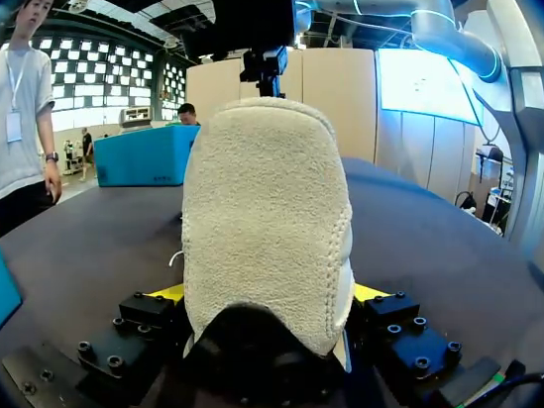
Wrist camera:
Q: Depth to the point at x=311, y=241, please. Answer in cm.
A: about 7.9 centimeters
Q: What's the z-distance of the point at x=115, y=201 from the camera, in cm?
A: about 34.9 centimeters
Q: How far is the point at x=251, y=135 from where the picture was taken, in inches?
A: about 3.2 inches
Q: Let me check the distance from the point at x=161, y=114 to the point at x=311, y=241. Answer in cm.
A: about 694.1 centimeters
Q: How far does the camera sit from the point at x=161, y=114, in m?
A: about 5.414 meters
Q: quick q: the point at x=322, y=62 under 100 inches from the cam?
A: yes
